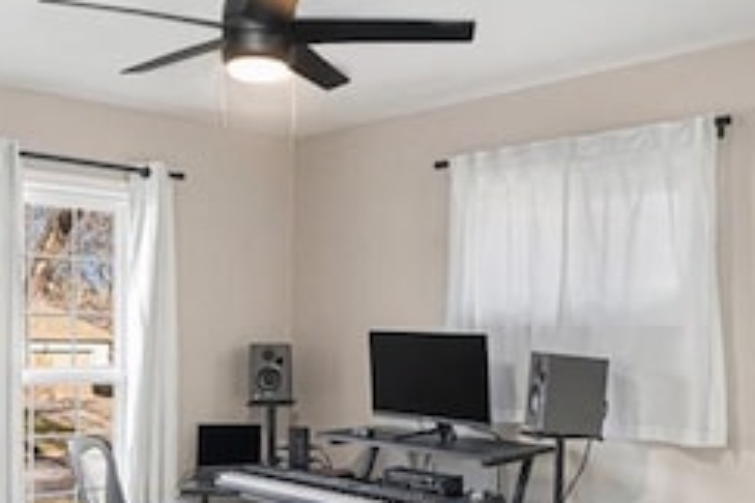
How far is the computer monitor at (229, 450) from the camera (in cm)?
460.2
